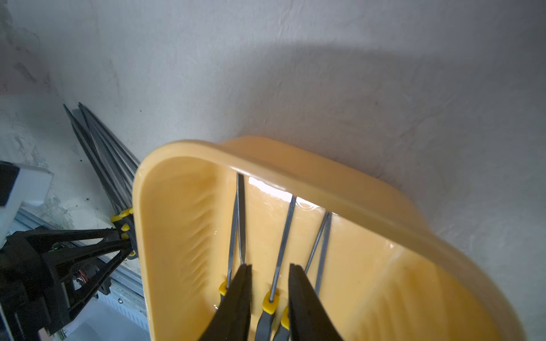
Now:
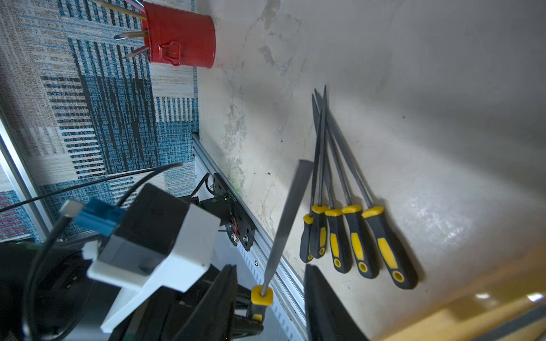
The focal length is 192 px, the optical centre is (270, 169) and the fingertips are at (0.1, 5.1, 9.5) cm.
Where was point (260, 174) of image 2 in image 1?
[81, 203]
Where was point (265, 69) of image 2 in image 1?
[31, 88]
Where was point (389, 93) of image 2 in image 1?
[124, 93]
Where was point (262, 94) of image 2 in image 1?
[41, 116]
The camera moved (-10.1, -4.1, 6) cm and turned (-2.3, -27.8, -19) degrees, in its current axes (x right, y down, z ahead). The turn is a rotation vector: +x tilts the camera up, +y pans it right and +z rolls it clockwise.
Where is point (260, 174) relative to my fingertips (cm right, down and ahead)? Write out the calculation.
In image 1: (81, 203)
Lens distortion: small
Corrected for the turn = (81, 203) rotated by (2.3, 27.8, 19) degrees = (212, 153)
Parallax in x = 212 - 260 = -48 px
Pixels from centre = 212 - 270 = -58 px
Depth = (focal length * move right - pixels from centre * move ahead) / parallax = (192 * (-10.1) - (-58) * 6) / (-48) = (-1939.2 - (-348)) / (-48) = -1591.2 / (-48) = 33.1 cm
Right of the camera = (x - centre x) * depth / focal length = (260 - 270) * 33.1 / 192 = -1.7 cm
Down from the camera = (y - centre y) * depth / focal length = (174 - 169) * 33.1 / 192 = 0.9 cm
Offset = (right, down, depth) - fingertips = (-1.7, 0.9, 33.1) - (0.1, 5.1, 9.5) = (-1.8, -4.2, 23.6) cm
Would the fingertips close on that exact spot? no
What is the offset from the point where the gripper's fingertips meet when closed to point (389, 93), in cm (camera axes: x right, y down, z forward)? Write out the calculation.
In image 1: (124, 93)
Lens distortion: small
Corrected for the turn = (124, 93) rotated by (2.3, 27.8, 19) degrees = (262, 75)
Parallax in x = 262 - 389 = -127 px
Pixels from centre = 262 - 270 = -8 px
Depth = (focal length * move right - pixels from centre * move ahead) / parallax = (192 * (-10.1) - (-8) * 6) / (-127) = (-1939.2 - (-48)) / (-127) = -1891.2 / (-127) = 14.9 cm
Right of the camera ≈ 9.3 cm
Down from the camera ≈ -5.5 cm
Offset = (right, down, depth) - fingertips = (9.3, -5.5, 14.9) - (0.1, 5.1, 9.5) = (9.2, -10.6, 5.4) cm
Would the fingertips close on that exact spot? no
